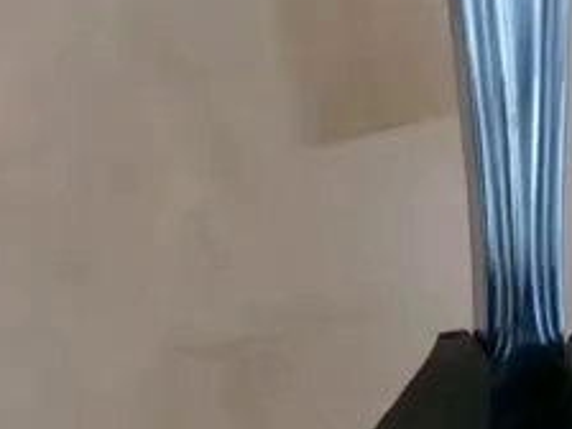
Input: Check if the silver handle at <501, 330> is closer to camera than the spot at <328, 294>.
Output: yep
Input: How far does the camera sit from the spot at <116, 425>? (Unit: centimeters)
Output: 22.0 cm
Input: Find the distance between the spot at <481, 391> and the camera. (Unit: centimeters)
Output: 8.3 cm
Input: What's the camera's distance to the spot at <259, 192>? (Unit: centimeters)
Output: 22.3 cm
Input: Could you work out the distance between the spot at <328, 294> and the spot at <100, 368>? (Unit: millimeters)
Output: 60 mm
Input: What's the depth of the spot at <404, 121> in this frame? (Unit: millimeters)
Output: 223 mm
